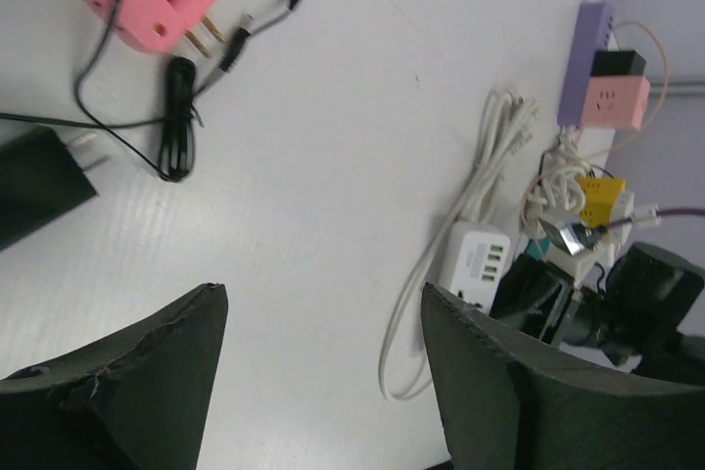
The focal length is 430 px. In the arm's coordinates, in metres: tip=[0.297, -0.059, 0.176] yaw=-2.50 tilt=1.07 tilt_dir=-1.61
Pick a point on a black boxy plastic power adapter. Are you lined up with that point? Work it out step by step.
Black boxy plastic power adapter: pixel (20, 185)
Where the gripper would land if it went straight down: (143, 252)
Offset right in the image ≈ -0.062 m
Offset up in the image ≈ 0.037 m
Image right, in the arm's axes = (cos(yaw), sin(yaw)) = (cos(-2.50), sin(-2.50)) = (-0.801, -0.598)
Image up, in the arm's axes = (-sin(yaw), cos(yaw)) = (0.598, -0.801)
Move = offset right × image right + offset up × image up = -0.062 × (-0.801, -0.598) + 0.037 × (0.598, -0.801) = (0.072, 0.007) m
New position = tip + move = (0.297, -0.059) + (0.072, 0.007) = (0.369, -0.052) m
Distance to move = √(0.072² + 0.007²) = 0.072 m
Lined up (within 0.02 m)? 0.072 ≥ 0.02, so no
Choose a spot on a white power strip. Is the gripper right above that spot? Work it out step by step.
White power strip: pixel (475, 263)
Where the gripper would land if it went straight down: (143, 252)
Offset right in the image ≈ 0.309 m
Offset up in the image ≈ -0.041 m
Image right, in the arm's axes = (cos(yaw), sin(yaw)) = (cos(-2.50), sin(-2.50)) = (-0.801, -0.598)
Image up, in the arm's axes = (-sin(yaw), cos(yaw)) = (0.598, -0.801)
Move = offset right × image right + offset up × image up = 0.309 × (-0.801, -0.598) + (-0.041) × (0.598, -0.801) = (-0.272, -0.152) m
New position = tip + move = (0.297, -0.059) + (-0.272, -0.152) = (0.025, -0.211) m
Distance to move = √((-0.272)² + (-0.152)²) = 0.312 m
Lined up (within 0.02 m)? 0.312 ≥ 0.02, so no
